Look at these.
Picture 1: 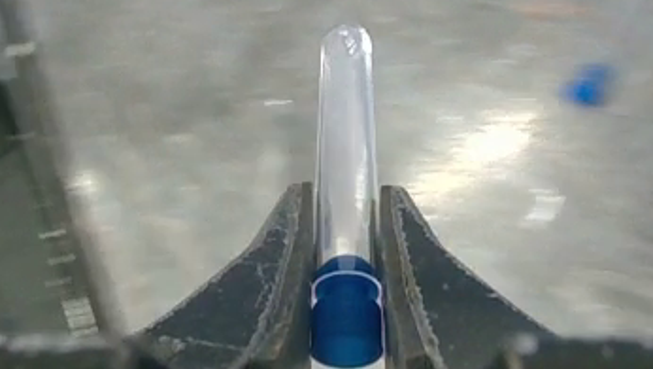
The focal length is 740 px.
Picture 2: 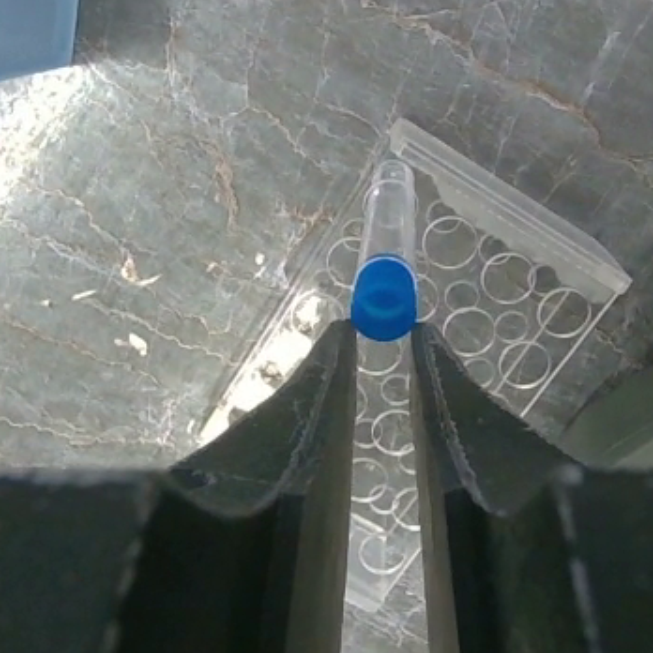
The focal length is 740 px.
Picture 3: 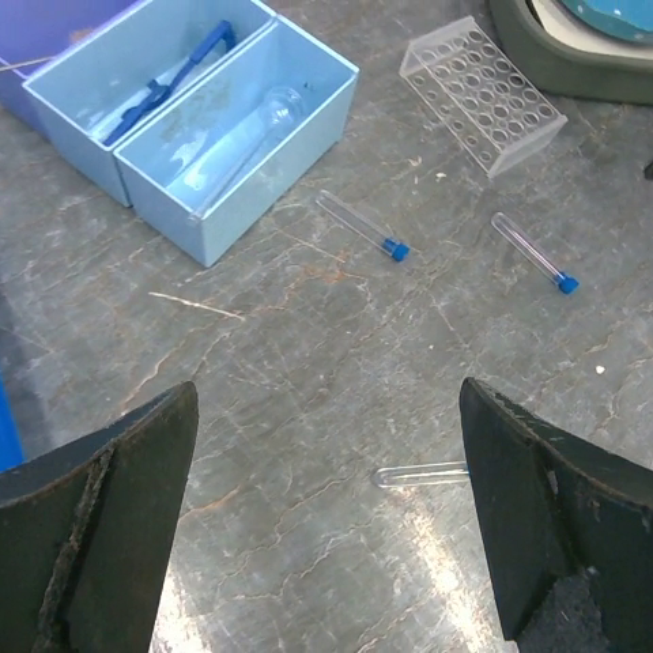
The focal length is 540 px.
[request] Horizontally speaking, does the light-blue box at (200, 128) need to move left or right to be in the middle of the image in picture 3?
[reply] right
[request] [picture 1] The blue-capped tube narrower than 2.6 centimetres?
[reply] Yes
